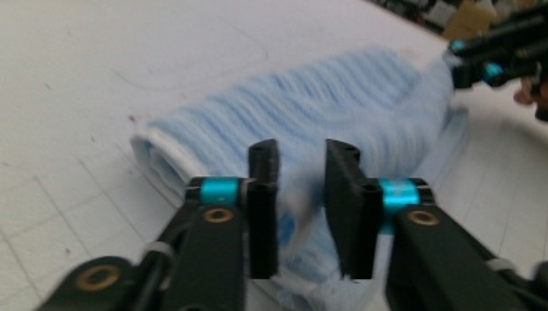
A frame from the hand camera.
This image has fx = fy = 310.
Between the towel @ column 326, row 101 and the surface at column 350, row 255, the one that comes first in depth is the surface at column 350, row 255.
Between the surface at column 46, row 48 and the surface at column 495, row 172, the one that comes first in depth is the surface at column 46, row 48.
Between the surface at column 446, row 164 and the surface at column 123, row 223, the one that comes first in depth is the surface at column 123, row 223.
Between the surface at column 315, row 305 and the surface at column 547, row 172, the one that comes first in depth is the surface at column 315, row 305.
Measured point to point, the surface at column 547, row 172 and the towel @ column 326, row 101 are 21.4 centimeters apart.
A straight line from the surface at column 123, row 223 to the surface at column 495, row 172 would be 27.2 centimeters long.
